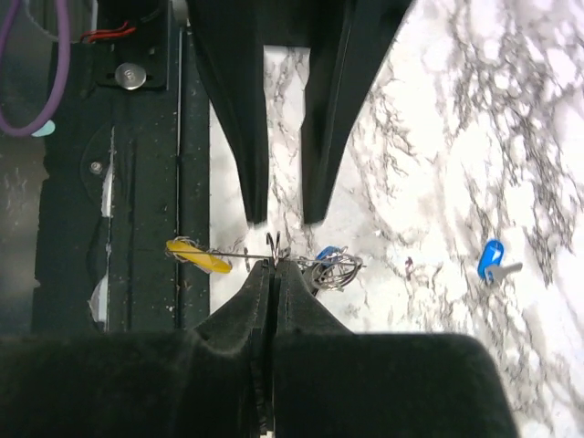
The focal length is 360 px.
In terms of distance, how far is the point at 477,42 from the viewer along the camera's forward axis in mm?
452

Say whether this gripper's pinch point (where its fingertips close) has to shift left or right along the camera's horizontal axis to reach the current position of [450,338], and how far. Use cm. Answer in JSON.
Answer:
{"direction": "right", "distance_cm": 2.0}

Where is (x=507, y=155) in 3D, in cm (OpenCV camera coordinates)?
(25.7, -8.0, 42.8)

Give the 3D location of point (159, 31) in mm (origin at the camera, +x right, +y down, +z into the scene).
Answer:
(-145, -203, 378)

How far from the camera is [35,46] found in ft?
1.174

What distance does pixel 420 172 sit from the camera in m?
0.405

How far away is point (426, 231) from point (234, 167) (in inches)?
8.64

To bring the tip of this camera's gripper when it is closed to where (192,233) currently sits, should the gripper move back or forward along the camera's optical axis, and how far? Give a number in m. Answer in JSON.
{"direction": "forward", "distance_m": 0.206}

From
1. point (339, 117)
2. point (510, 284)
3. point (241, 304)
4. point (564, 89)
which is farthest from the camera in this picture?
point (564, 89)

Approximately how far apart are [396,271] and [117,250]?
28.1cm

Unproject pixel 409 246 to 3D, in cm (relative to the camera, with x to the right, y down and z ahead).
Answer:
(12.4, 2.7, 38.7)

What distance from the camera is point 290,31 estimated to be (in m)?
0.147

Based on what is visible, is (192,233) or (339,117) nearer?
(339,117)

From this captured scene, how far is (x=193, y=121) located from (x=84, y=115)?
0.348 ft

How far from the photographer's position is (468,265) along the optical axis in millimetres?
394

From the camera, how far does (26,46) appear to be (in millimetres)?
356

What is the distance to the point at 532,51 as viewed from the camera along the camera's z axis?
464 mm

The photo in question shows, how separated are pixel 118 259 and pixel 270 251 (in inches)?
5.71

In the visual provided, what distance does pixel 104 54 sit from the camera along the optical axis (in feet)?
1.196

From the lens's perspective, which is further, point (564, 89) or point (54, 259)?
point (564, 89)

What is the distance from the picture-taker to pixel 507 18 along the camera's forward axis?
0.467m

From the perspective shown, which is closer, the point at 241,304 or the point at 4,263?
the point at 241,304

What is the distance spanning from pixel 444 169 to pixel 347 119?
0.330 m

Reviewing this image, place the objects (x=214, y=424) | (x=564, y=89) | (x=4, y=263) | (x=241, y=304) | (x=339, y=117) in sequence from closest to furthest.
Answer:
(x=214, y=424)
(x=241, y=304)
(x=339, y=117)
(x=4, y=263)
(x=564, y=89)

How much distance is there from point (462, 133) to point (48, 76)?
454 millimetres

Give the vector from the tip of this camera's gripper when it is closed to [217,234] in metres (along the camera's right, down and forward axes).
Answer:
(-0.071, -0.007, 0.208)

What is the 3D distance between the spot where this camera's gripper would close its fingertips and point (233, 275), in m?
0.213
